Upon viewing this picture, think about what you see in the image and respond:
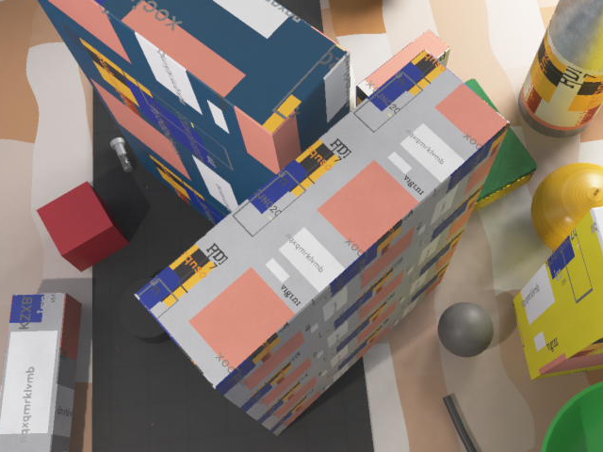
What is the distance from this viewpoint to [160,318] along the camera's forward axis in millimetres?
323

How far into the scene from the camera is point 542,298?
51.9 centimetres

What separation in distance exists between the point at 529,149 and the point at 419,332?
192 millimetres

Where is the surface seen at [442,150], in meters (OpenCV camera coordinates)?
(0.065, -0.035, 0.342)

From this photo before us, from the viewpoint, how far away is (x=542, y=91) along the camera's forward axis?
603 millimetres

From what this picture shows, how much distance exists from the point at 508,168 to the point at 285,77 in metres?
0.325

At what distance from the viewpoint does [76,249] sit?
23.41 inches

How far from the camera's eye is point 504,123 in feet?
1.130

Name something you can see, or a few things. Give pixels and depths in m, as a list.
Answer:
- block (82, 227): 0.597 m
- box (208, 88): 0.339 m
- ball (465, 330): 0.556 m

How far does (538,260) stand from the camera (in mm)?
613

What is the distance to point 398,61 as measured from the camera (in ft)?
1.960

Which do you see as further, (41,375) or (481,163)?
(41,375)

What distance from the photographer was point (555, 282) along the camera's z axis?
484mm

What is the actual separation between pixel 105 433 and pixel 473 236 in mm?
338

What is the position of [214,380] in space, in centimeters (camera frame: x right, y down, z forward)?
(-3.7, 6.5, 31.3)

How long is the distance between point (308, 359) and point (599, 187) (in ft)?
0.885
